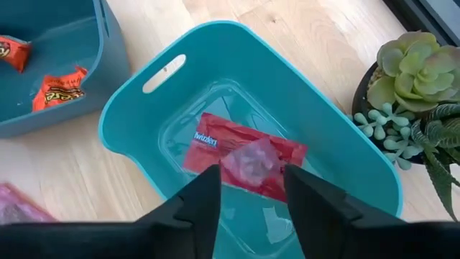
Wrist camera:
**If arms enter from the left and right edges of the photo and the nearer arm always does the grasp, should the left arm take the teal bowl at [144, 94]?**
yes

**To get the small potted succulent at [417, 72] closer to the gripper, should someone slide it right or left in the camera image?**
left

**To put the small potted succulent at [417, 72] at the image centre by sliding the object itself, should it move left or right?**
left

